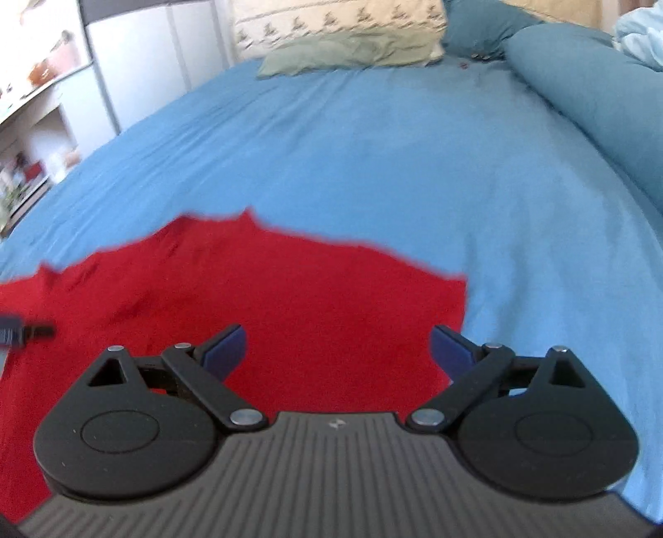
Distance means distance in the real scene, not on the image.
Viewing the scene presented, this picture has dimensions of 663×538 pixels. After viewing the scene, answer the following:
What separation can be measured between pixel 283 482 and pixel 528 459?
44 millimetres

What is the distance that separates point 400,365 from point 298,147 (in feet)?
1.282

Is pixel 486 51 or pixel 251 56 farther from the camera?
pixel 251 56

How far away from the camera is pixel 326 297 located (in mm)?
228

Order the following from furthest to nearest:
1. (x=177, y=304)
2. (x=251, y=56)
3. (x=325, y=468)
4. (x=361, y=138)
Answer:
(x=251, y=56) → (x=361, y=138) → (x=177, y=304) → (x=325, y=468)

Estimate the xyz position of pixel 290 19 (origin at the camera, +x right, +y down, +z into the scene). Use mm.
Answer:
(-205, -1089, 1041)

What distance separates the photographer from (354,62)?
84.3cm

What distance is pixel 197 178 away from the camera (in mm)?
441

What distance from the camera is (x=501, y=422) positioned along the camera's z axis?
0.052 m

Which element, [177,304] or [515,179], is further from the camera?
[515,179]

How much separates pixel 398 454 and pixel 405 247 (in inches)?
9.05

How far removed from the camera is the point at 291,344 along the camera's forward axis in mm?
202

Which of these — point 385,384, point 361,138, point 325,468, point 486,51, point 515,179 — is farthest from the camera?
point 486,51

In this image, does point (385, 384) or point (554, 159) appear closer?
point (385, 384)

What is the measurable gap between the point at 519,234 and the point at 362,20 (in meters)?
1.244

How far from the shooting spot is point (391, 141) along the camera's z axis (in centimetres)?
44.6

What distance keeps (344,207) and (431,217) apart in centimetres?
9.3

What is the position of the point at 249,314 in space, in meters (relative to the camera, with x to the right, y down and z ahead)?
(-0.066, 0.038, 0.225)

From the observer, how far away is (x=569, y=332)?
0.177 m

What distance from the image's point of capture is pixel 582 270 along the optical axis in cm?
21.1

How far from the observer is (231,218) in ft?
1.074

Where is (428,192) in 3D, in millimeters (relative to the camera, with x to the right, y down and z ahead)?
(103, -81, 330)

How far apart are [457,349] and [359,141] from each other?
41.9 centimetres
